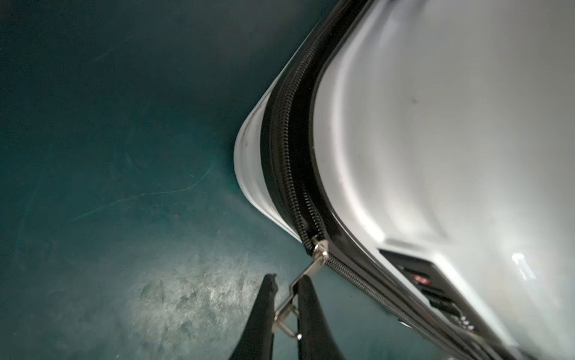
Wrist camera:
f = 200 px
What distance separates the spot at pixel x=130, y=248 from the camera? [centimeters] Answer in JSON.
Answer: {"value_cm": 16.2}
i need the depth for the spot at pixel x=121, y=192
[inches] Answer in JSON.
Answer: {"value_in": 6.2}
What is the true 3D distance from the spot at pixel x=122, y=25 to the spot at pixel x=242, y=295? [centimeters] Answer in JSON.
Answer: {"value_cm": 24.8}
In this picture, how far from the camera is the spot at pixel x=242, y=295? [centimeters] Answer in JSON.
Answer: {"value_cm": 21.3}
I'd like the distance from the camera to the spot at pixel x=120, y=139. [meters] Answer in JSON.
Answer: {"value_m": 0.157}
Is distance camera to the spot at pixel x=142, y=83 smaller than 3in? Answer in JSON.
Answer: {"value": false}
